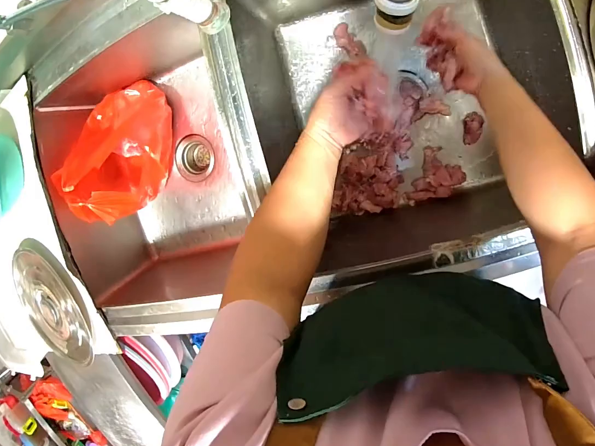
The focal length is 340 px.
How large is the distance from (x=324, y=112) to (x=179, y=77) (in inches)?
19.54

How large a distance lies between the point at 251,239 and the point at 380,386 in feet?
0.65

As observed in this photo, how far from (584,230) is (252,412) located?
1.069 ft

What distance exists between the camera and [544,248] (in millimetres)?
278

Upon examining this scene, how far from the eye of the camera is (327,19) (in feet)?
2.00

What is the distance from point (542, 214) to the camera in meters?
0.27

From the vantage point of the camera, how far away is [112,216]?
0.54 m

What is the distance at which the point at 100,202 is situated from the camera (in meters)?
0.51

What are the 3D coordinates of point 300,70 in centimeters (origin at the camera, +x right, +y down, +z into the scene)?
(-0.2, -31.5, 65.2)

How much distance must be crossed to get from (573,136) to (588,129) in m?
0.03

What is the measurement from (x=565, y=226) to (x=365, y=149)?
18.17 inches

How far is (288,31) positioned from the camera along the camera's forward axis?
0.63 metres

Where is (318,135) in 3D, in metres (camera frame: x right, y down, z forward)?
(0.025, -0.107, 0.406)

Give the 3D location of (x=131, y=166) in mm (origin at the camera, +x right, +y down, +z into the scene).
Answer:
(-441, -137, 797)

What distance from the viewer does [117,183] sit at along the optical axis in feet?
2.54

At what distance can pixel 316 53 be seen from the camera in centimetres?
63.7

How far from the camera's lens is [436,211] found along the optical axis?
2.166 ft
